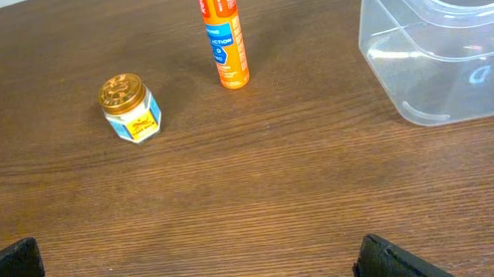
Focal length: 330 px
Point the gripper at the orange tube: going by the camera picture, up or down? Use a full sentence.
Seen from the hand camera, aiming at the orange tube calls for a shift up.
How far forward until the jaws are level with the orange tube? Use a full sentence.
Along the gripper's pointing direction, the orange tube lies ahead of the fingertips by 19.7 cm.
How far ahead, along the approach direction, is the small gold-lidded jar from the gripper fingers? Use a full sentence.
The approach depth from the fingertips to the small gold-lidded jar is about 17.6 cm.
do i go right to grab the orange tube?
Yes.
